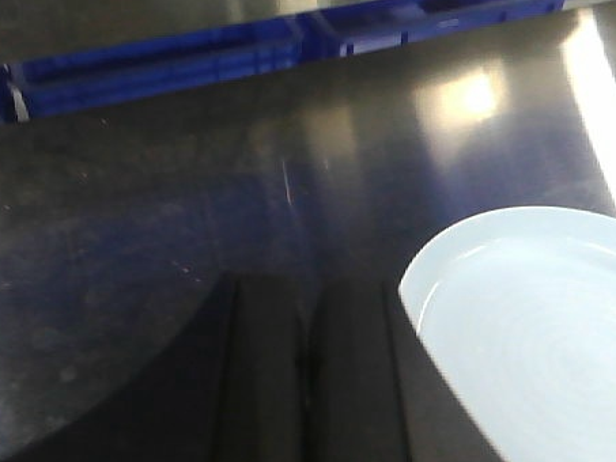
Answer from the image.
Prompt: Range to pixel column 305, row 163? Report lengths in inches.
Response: 17.2

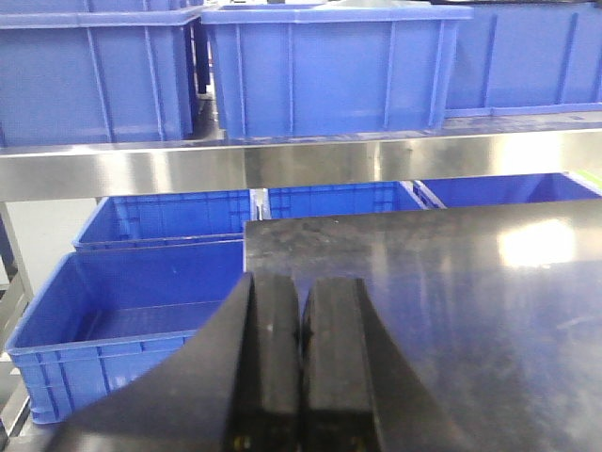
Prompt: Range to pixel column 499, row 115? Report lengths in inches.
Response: 30.0

